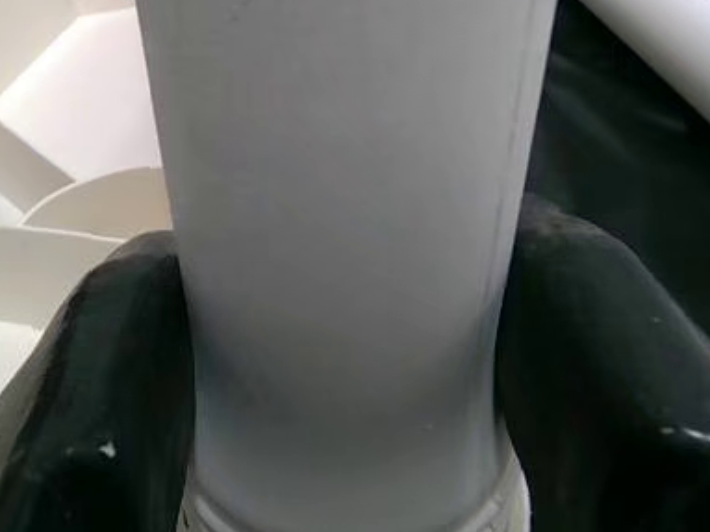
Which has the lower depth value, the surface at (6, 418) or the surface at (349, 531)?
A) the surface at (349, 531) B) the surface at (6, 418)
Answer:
B)
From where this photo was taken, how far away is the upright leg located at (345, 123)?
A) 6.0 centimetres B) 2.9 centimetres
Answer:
A)
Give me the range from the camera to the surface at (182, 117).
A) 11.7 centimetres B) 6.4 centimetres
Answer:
B)
